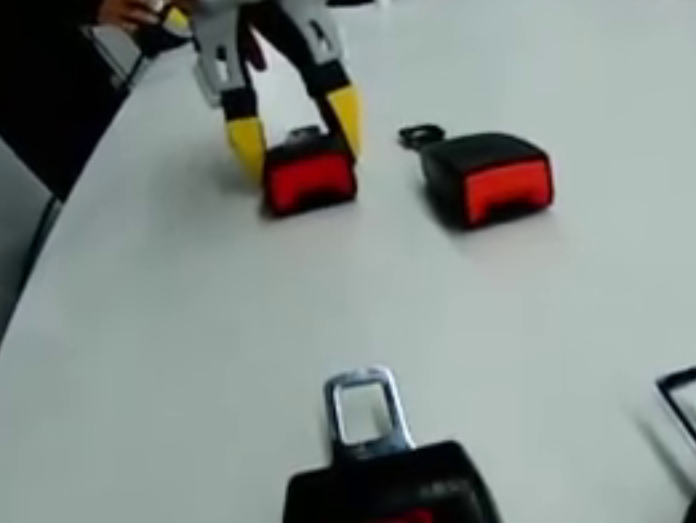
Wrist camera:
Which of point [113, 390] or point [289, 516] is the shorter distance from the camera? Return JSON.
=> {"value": "point [289, 516]"}
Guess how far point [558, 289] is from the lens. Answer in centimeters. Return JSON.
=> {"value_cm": 21.1}
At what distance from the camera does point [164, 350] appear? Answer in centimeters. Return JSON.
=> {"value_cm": 23.1}
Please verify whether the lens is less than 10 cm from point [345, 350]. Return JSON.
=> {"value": false}
